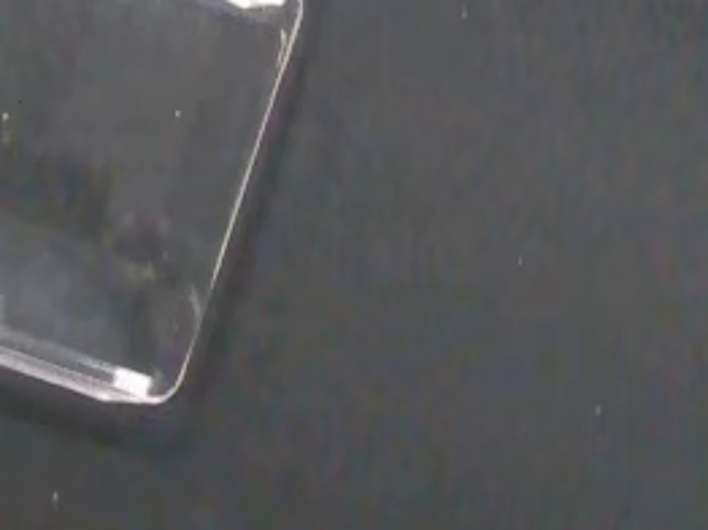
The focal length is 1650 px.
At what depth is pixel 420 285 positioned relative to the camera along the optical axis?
338 millimetres

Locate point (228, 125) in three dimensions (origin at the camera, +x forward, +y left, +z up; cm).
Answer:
(33.6, 2.6, 2.9)

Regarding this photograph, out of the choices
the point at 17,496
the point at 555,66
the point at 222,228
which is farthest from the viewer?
the point at 555,66

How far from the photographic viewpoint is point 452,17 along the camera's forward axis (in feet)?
1.176

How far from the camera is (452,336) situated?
0.337 metres

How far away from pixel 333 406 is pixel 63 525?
57mm

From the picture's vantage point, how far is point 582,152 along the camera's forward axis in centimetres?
35.7

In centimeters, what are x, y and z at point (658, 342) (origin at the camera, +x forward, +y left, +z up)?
(34.8, -6.4, -1.6)

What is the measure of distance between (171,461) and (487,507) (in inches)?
2.50

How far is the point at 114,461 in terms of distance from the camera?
0.311 metres

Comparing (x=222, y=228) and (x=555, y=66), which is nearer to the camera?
(x=222, y=228)

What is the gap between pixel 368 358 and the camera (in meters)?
0.330

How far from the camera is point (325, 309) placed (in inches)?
13.02

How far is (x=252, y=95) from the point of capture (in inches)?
13.38

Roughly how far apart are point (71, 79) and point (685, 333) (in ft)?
0.454

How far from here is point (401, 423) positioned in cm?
32.8

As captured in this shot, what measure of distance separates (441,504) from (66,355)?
0.079 meters

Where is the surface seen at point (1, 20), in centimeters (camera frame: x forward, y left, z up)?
(33.0, 7.1, 4.9)

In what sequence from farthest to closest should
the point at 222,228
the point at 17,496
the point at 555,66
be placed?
the point at 555,66
the point at 222,228
the point at 17,496

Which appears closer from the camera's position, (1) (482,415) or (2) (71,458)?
(2) (71,458)

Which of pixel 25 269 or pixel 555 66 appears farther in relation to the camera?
pixel 555 66

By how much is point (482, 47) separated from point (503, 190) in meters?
0.033

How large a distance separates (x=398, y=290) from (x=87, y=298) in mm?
63
